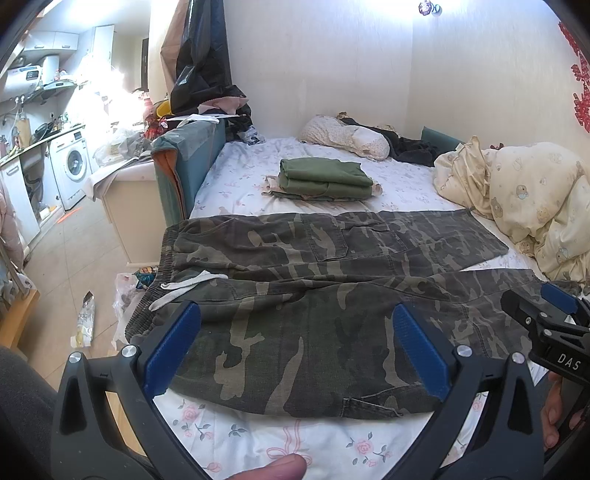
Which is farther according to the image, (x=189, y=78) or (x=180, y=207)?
(x=189, y=78)

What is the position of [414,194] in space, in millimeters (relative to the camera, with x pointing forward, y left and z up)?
(768, -448, 160)

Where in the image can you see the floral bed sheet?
[258,439]

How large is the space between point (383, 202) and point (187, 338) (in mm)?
695

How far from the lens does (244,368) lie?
24.0 centimetres

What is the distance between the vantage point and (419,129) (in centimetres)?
148.6

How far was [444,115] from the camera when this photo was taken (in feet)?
3.902

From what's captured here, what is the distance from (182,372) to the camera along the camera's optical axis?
219mm

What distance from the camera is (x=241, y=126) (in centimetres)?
125.6

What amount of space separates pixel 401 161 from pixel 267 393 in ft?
4.436

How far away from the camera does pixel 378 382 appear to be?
0.234m

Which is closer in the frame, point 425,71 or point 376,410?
point 376,410

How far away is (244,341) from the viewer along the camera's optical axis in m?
0.275

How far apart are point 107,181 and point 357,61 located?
178.5 centimetres

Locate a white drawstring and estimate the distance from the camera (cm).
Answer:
(184,286), 32.9 cm

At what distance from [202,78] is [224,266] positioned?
1196 millimetres

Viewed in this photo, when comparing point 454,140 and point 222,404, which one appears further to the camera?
point 454,140

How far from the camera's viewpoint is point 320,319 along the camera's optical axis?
313mm

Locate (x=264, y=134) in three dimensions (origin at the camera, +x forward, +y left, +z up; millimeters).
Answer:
(1555, 238, 765)
